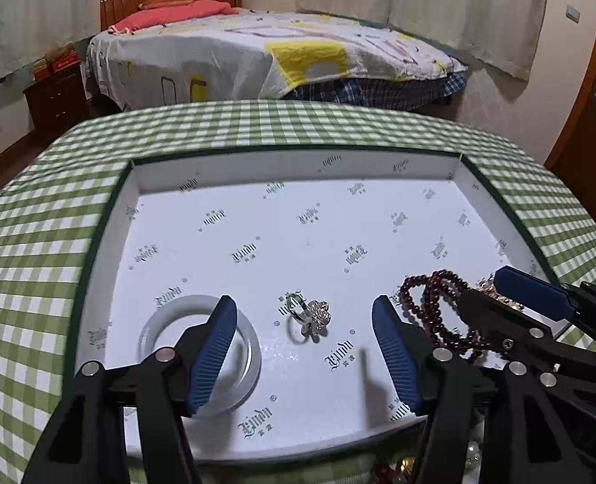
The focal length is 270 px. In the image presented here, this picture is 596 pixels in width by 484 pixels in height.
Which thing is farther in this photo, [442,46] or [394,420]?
[442,46]

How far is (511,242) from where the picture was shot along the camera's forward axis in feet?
0.632

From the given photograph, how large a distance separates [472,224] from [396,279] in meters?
0.116

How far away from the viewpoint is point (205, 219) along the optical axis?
0.655 ft

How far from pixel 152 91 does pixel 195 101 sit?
31.4 cm

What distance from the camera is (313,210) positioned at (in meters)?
0.215

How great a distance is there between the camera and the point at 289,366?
0.136 meters

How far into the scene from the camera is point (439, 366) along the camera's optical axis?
0.069 m

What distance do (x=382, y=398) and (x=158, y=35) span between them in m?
0.966

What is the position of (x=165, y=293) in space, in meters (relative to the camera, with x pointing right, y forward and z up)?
(-0.084, 0.156, -0.033)

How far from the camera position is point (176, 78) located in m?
0.572

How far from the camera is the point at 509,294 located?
0.413 feet

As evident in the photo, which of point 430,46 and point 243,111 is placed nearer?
point 243,111

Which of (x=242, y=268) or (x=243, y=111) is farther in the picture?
(x=243, y=111)

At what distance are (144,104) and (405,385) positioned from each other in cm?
110.4

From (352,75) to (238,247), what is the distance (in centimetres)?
54.8

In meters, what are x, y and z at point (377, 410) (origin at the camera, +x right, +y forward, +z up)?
(0.042, 0.122, -0.091)

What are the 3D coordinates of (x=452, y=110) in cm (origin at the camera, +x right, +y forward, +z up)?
(97.1, 136.7, 82.4)

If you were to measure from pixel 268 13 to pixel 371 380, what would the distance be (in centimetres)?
226.7

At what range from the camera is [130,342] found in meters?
0.132

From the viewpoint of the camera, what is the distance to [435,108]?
144.3cm

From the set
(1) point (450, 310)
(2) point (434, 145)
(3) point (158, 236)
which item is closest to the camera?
(1) point (450, 310)

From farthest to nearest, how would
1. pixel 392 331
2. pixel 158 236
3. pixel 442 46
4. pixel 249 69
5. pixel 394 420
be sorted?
pixel 442 46, pixel 249 69, pixel 158 236, pixel 394 420, pixel 392 331
